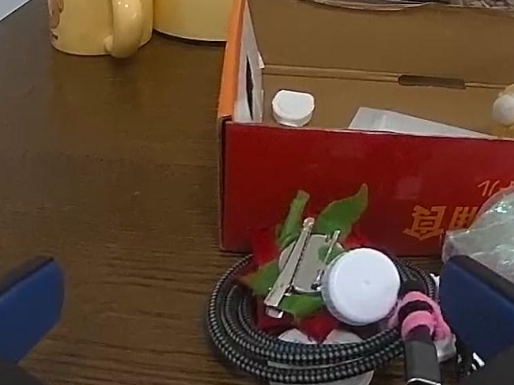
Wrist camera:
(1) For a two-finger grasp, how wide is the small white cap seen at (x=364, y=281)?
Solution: 3.0 centimetres
